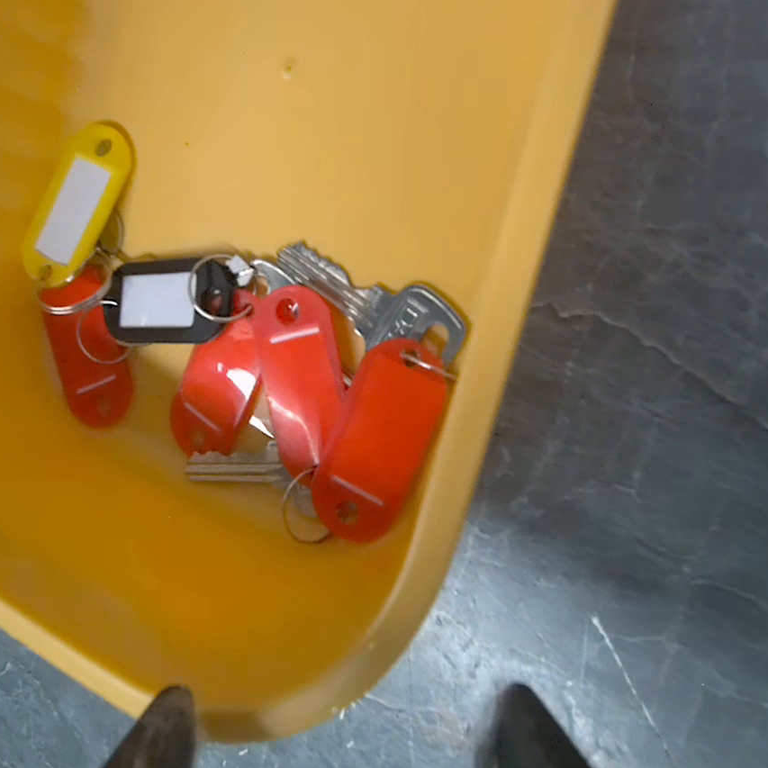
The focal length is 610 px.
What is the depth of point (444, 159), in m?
0.144
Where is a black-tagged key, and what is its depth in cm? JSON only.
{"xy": [149, 311], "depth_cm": 17.2}
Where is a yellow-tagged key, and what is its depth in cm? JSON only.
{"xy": [95, 169], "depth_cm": 17.9}
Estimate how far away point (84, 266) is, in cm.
17.9
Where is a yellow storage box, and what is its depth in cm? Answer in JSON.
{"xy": [323, 4], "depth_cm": 15.4}
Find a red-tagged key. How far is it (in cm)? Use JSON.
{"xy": [395, 398], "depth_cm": 14.6}
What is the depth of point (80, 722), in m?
0.201
